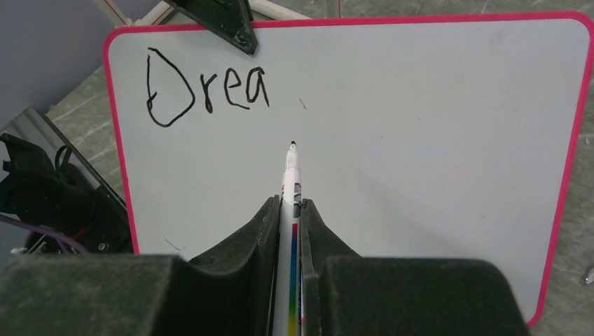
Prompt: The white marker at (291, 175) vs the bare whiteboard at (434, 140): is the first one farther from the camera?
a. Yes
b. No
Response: b. No

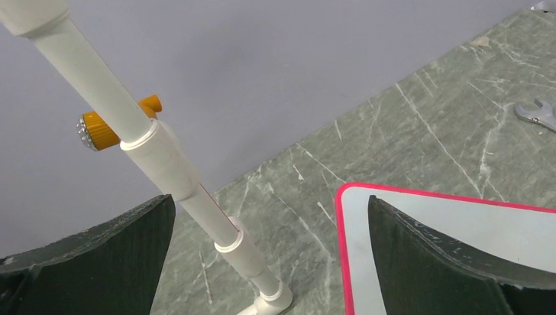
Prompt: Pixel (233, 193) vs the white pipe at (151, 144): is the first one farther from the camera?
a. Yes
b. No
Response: a. Yes

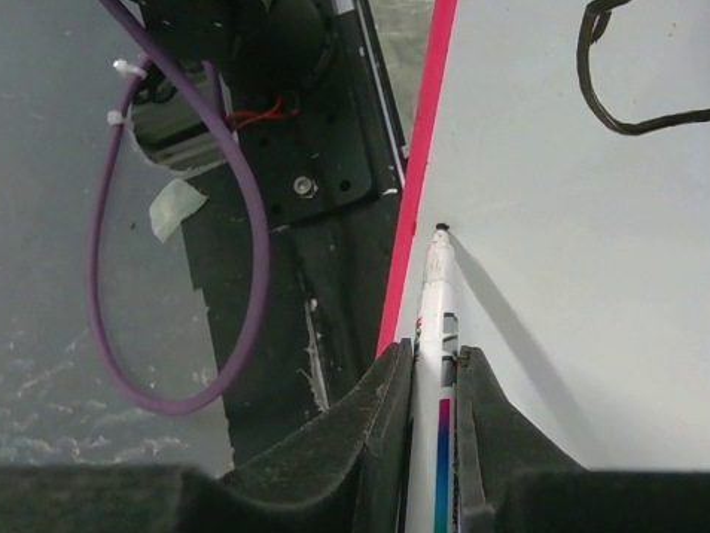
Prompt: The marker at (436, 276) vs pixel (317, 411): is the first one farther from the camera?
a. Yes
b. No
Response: b. No

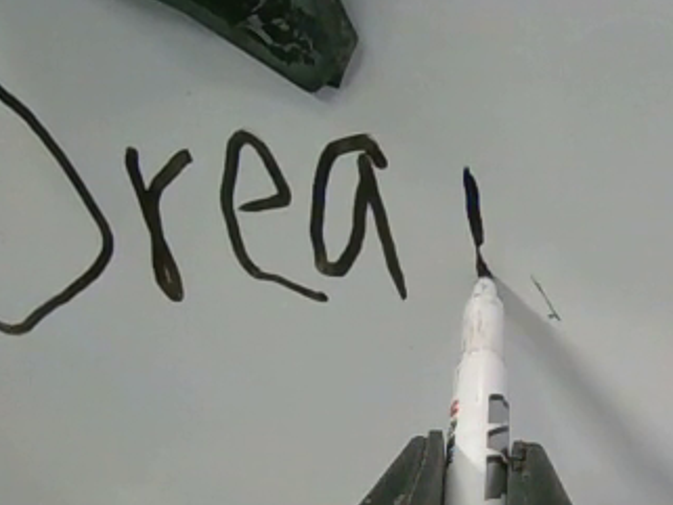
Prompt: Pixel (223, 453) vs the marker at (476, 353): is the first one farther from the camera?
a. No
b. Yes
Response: b. Yes

